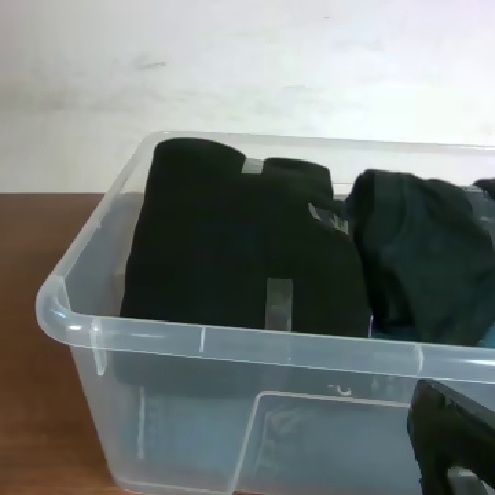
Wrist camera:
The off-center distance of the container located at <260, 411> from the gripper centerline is 3.0 cm right.
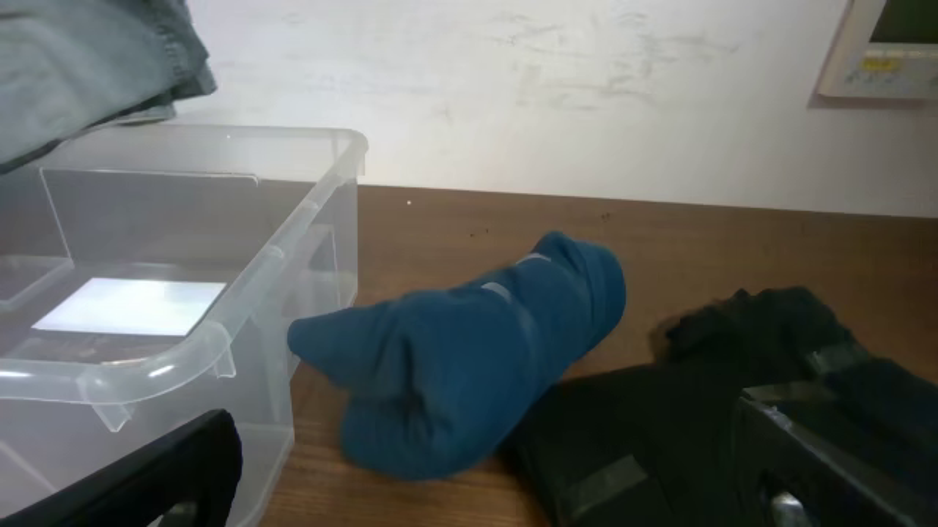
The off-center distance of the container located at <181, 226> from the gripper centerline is 25.9 cm left.
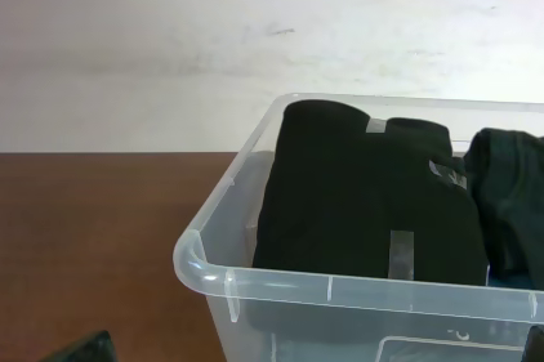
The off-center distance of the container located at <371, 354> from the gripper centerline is 2.5 cm right.
